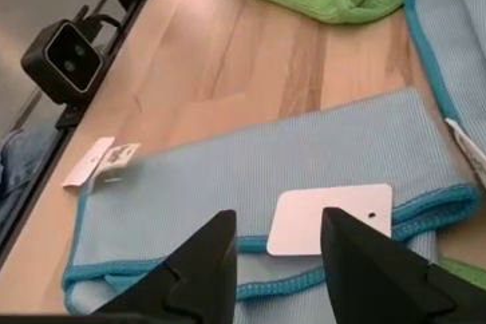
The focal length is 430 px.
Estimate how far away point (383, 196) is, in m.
0.172
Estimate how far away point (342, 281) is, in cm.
8.9
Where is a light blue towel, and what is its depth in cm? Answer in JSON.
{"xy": [366, 142], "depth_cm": 19.5}
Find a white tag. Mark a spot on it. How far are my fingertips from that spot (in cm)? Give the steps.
Where the fingertips would meet: pixel (278, 226), depth: about 10.9 cm
White tag: pixel (90, 168), depth: about 24.6 cm
Ahead = object depth - fingertip depth = 24.6 - 10.9 = 13.7 cm
Right of the fingertips: about -9.4 cm
Down from the fingertips: about -1.0 cm
Total distance = sqrt(ahead^2 + right^2 + down^2) = sqrt(13.7^2 + (-9.4)^2 + (-1.0)^2) = 16.6 cm
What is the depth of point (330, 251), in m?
0.097
